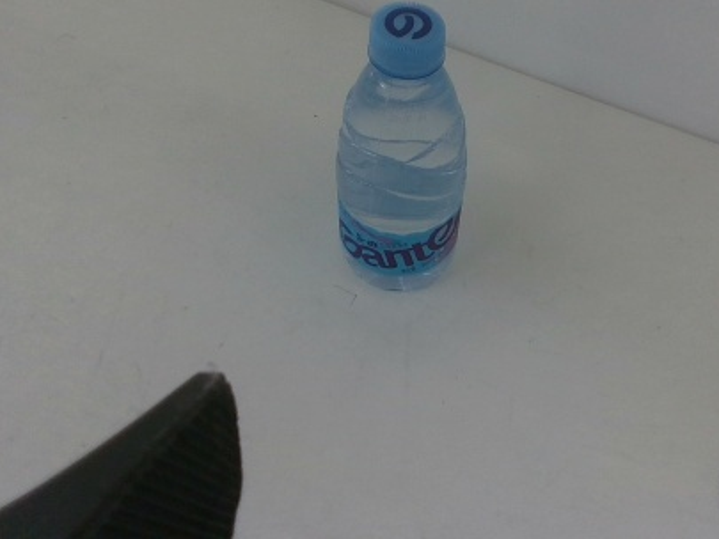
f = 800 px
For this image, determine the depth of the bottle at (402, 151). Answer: about 36.1 cm
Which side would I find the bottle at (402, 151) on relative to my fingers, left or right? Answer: left
